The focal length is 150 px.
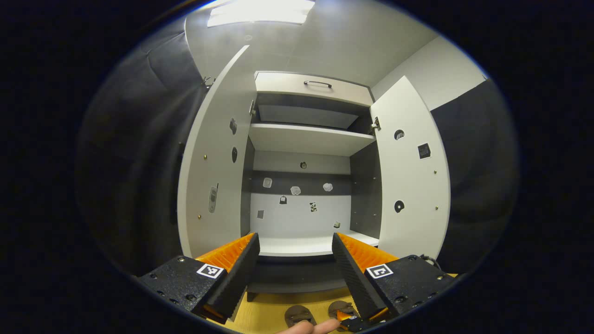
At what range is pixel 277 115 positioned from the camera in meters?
0.648

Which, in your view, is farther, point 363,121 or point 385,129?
point 363,121

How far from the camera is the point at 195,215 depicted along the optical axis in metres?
0.158

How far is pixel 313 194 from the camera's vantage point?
2.168 feet

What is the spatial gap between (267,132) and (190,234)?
44.8 centimetres

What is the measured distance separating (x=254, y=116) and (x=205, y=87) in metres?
0.710

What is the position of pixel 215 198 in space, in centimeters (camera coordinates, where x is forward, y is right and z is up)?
(22.7, -14.2, -5.8)

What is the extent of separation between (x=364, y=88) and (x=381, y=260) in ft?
2.349

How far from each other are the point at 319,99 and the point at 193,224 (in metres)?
0.580

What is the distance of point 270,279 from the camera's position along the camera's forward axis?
0.406m

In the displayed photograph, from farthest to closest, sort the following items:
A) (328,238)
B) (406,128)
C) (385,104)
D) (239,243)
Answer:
(328,238) → (385,104) → (406,128) → (239,243)

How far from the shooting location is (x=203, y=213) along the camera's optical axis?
0.180 meters

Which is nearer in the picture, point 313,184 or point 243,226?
point 243,226

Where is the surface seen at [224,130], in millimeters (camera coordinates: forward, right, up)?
(255, -138, 86)

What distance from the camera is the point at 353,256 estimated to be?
9.6 cm

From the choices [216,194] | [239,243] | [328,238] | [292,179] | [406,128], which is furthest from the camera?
[292,179]

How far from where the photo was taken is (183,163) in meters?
0.151

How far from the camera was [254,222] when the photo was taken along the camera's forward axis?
1.995 feet

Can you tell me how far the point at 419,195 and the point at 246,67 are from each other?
1.955 feet

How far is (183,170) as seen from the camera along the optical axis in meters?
0.149

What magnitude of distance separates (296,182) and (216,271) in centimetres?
60.2

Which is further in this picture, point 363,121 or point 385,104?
point 363,121

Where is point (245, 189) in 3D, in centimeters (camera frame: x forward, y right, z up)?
(53.0, -19.0, -8.7)
